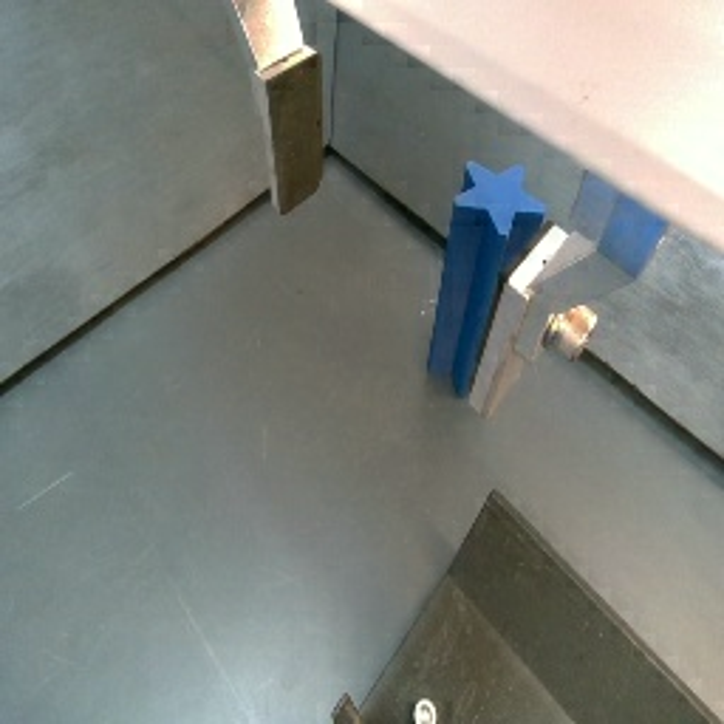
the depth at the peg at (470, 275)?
About 23.2 cm.
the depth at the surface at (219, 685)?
About 20.4 cm.
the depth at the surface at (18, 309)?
About 27.5 cm.
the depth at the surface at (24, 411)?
About 27.1 cm.
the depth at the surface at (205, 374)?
About 28.5 cm.
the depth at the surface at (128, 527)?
About 23.8 cm.
